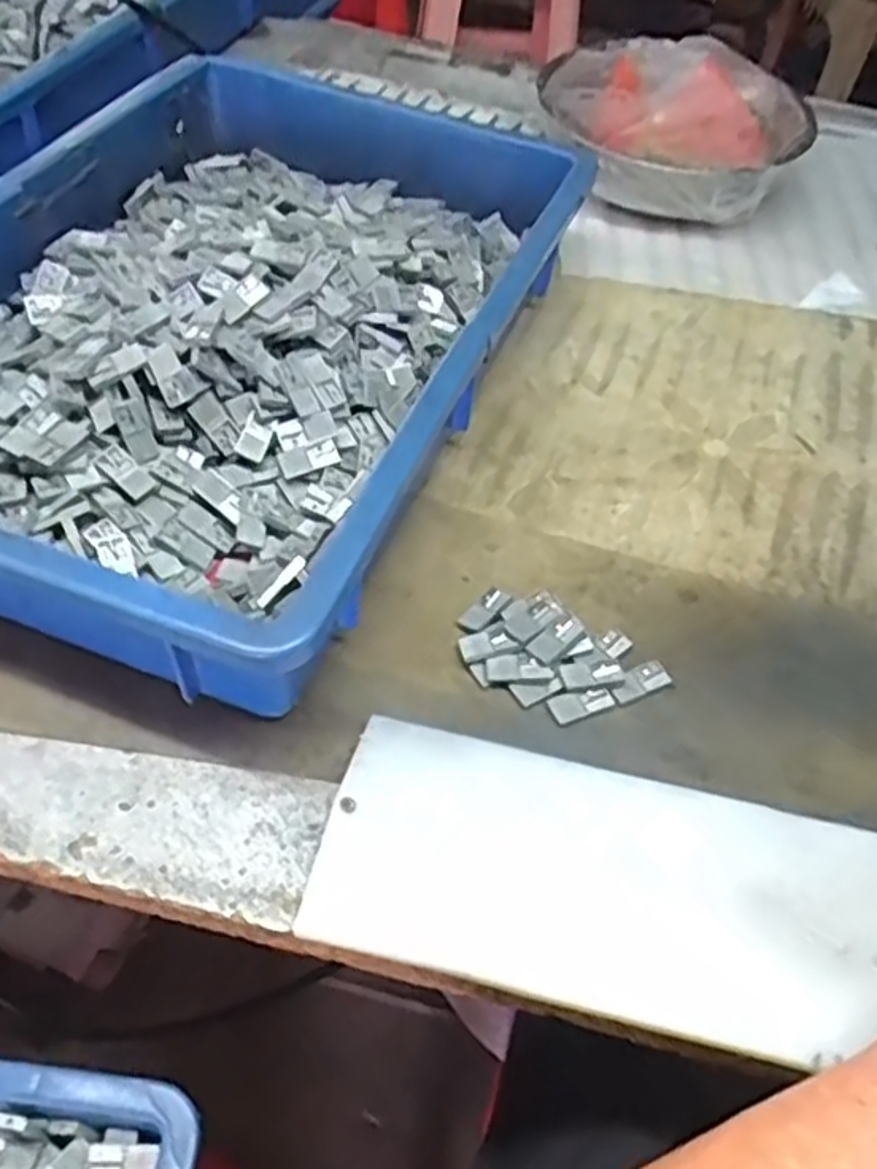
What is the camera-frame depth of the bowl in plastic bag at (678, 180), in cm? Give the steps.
Edges: (552, 127), (817, 127)
Real span across the line of sight ≈ 19.0 cm
Apparent span = 817 - 552 = 265 px
Focal length ≈ 920 px
Depth = focal length × real span / apparent span = 920 × 19.0 / 265 = 66.0 cm
